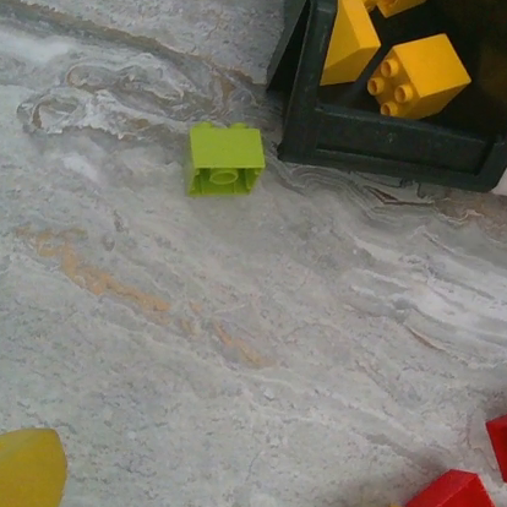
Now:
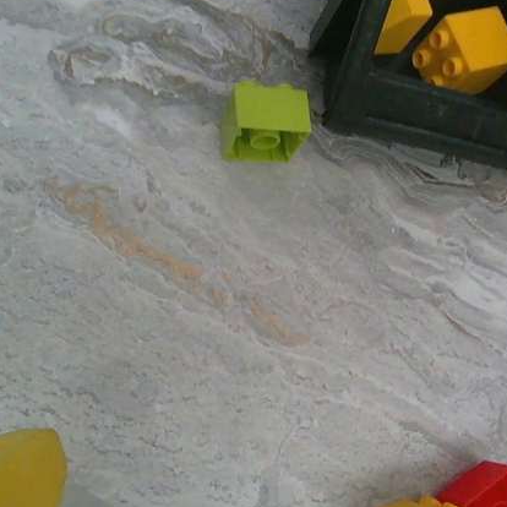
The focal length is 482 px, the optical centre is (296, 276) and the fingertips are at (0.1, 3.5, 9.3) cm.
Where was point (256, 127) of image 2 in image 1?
[211, 167]
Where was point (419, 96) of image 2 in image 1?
[367, 125]
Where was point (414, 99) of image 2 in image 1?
[362, 129]
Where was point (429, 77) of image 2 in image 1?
[384, 104]
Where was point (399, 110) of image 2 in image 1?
[349, 140]
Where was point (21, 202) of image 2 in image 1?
out of view
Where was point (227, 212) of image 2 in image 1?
[192, 245]
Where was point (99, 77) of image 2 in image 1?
[66, 126]
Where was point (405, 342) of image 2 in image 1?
[371, 359]
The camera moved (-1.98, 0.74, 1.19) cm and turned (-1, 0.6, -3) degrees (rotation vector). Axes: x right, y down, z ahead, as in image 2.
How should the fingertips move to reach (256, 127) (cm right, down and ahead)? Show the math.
Match in image 1: (211, 167)
Lens distortion: small
With the camera's turn undone = (211, 167) rotated by (1, -0.6, 3) degrees = (212, 153)
Parallax in x = 212 - 256 = -44 px
Pixels from centre = 212 - 296 = -84 px
Depth = (focal length · move right - pixels from centre · move ahead) / parallax = (482 · (-1.98) - (-84) · 1.19) / (-44) = (-954.36 - (-99.96)) / (-44) = -854.4 / (-44) = 19.4 cm
Right of the camera = (x - centre x) · depth / focal length = (256 - 296) · 19.4 / 482 = -1.6 cm
Down from the camera = (y - centre y) · depth / focal length = (127 - 276) · 19.4 / 482 = -6.0 cm
Offset = (right, down, depth) - fingertips = (-1.6, -6.0, 19.4) - (0.1, 3.5, 9.3) = (-1.7, -9.5, 10.1) cm
Would closing now pinch that exact spot? no
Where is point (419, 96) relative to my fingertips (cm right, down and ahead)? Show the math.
Match in image 1: (367, 125)
Lens distortion: small
With the camera's turn undone = (367, 125) rotated by (1, -0.6, 3) degrees = (370, 120)
Parallax in x = 370 - 419 = -49 px
Pixels from centre = 370 - 296 = 74 px
Depth = (focal length · move right - pixels from centre · move ahead) / parallax = (482 · (-1.98) - 74 · 1.19) / (-49) = (-954.36 - 88.06) / (-49) = -1042.42 / (-49) = 21.3 cm
Right of the camera = (x - centre x) · depth / focal length = (419 - 296) · 21.3 / 482 = 5.4 cm
Down from the camera = (y - centre y) · depth / focal length = (96 - 276) · 21.3 / 482 = -8.0 cm
Offset = (right, down, depth) - fingertips = (5.4, -8.0, 21.3) - (0.1, 3.5, 9.3) = (5.3, -11.5, 12.0) cm
Would closing now pinch that exact spot? no
